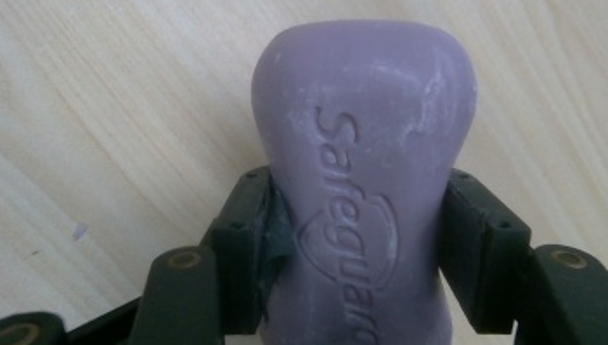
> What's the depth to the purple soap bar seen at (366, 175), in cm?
It's about 7.3 cm away.
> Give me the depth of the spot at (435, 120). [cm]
7.0 cm.
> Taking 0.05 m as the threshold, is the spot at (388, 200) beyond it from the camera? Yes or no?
Yes
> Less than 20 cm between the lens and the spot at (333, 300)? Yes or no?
Yes
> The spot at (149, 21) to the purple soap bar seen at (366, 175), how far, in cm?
Looks like 9.4 cm.
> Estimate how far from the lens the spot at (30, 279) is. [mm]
Roughly 118 mm.
